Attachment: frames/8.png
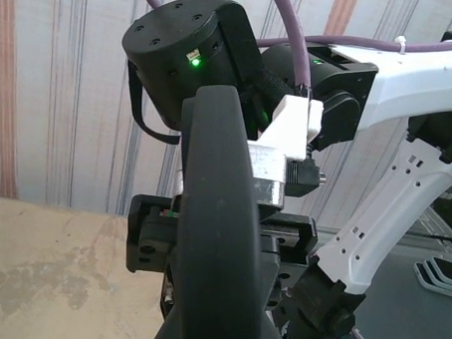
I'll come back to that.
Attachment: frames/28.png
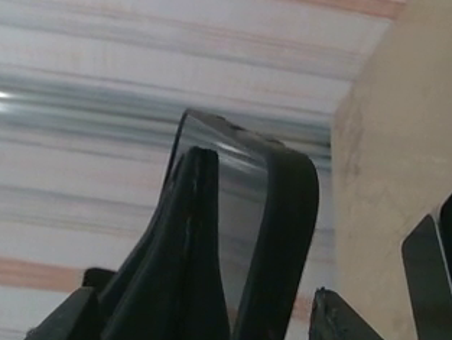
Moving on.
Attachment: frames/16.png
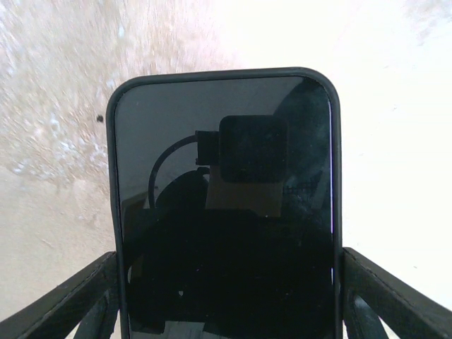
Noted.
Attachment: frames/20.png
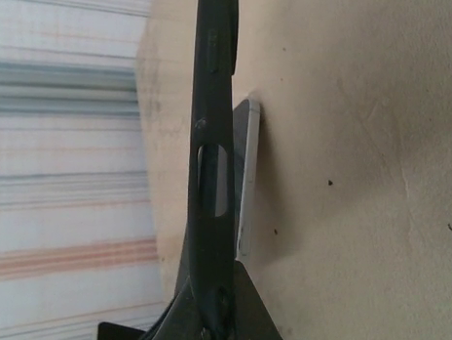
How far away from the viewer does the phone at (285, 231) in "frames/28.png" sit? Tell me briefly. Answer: 114 mm.
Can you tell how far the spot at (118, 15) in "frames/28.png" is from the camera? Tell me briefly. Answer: Around 697 mm.
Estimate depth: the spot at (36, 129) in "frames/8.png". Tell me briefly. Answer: Roughly 689 mm from the viewpoint.
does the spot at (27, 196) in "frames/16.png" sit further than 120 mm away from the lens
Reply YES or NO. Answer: YES
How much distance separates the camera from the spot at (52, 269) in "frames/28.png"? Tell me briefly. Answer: Somewhere near 760 mm.
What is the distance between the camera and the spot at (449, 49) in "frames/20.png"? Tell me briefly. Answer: Depth: 130 mm.
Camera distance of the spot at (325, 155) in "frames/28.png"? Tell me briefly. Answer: 895 mm from the camera.
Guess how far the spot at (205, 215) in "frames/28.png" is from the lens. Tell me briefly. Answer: Around 157 mm.
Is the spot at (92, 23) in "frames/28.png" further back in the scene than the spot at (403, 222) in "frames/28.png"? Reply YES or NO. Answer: YES
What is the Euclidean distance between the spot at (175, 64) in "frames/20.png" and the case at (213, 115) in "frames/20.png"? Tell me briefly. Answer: They're about 320 mm apart.
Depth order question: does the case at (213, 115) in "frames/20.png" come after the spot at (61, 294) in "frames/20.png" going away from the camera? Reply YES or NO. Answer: NO
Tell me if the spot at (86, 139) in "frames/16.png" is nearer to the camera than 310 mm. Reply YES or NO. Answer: YES
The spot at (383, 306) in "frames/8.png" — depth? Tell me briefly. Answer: The camera is 698 mm from the spot at (383, 306) in "frames/8.png".
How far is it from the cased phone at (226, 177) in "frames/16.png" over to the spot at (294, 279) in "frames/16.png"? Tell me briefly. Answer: 39 mm
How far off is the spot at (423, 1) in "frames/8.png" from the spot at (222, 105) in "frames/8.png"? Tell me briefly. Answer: My estimate is 711 mm.
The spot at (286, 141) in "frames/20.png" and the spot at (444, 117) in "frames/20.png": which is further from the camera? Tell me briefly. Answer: My answer is the spot at (286, 141) in "frames/20.png".
